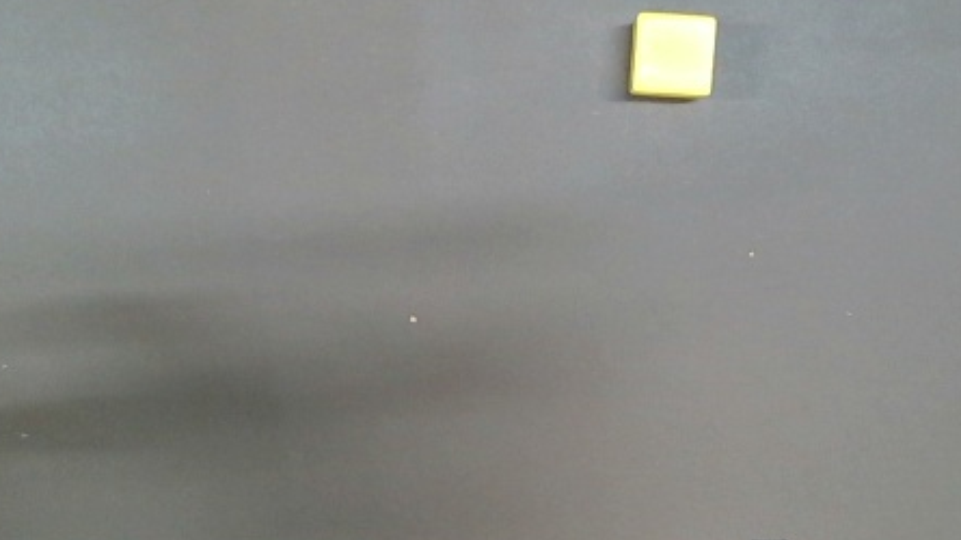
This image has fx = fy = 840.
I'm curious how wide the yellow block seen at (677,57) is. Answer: It measures about 5.6 centimeters.
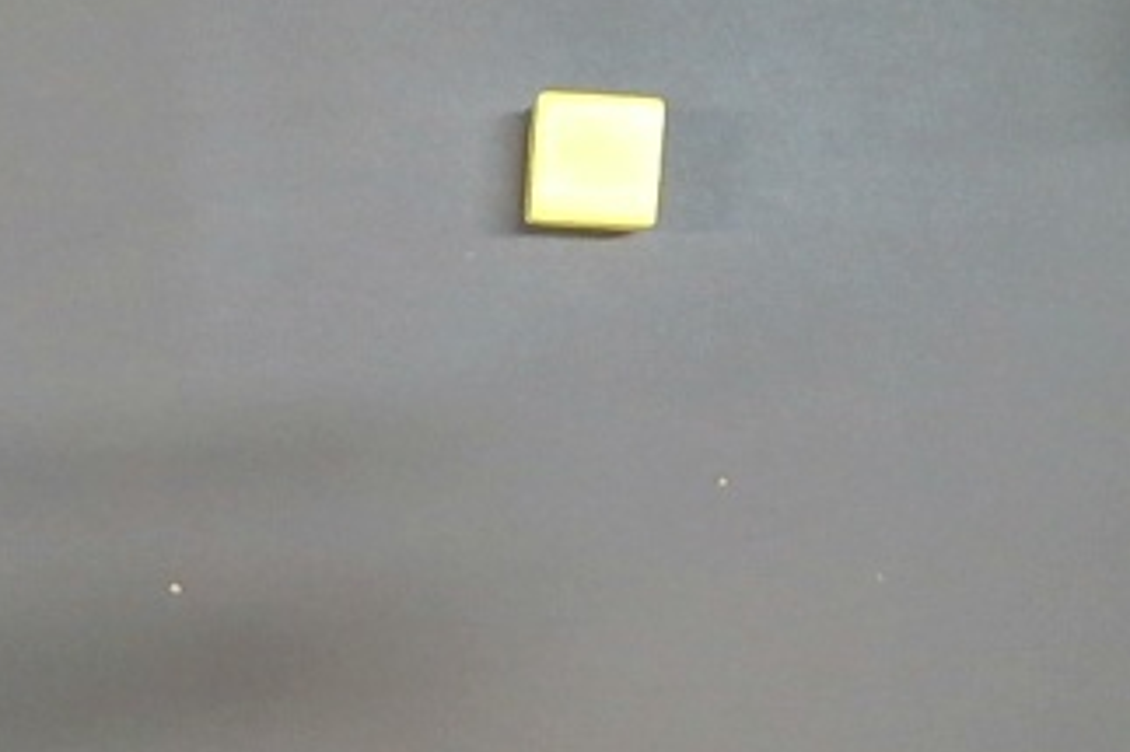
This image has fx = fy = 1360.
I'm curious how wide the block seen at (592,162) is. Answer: It measures about 5.6 centimeters.
